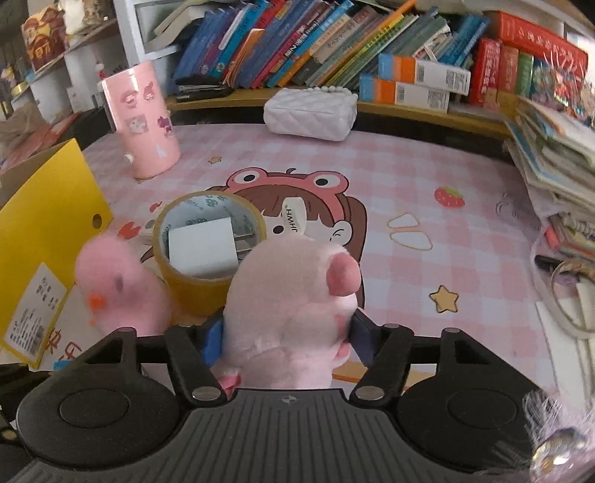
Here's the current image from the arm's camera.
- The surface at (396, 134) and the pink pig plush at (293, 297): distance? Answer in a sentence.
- It comes to 15.0 inches.
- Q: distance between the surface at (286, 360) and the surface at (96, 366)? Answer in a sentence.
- I'd say 2.8 inches.
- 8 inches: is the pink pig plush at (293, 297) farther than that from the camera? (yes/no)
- no
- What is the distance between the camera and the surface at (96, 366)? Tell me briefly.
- Looks like 2.2 inches.
